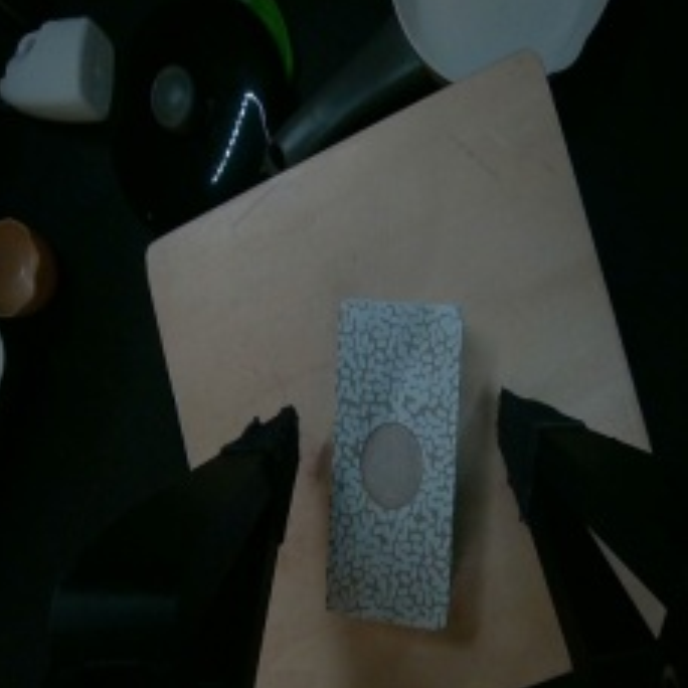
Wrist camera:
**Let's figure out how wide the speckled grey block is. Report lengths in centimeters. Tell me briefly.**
The speckled grey block: about 3.2 cm.

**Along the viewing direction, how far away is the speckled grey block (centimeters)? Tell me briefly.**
Estimated at 12.7 cm.

